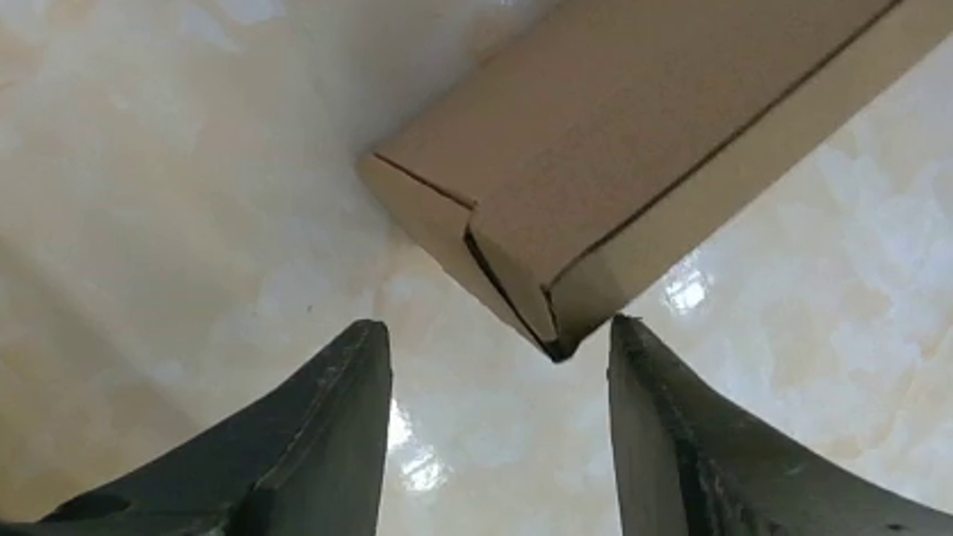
**Question:** What side-to-side motion aligns the claw with the box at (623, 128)? Give it in centimetres.
**Answer:** 1.8 centimeters to the right

**Question:** Determine the axial distance between the fingertips and the box. Give it in centimetres.
**Answer:** 1.2 centimeters

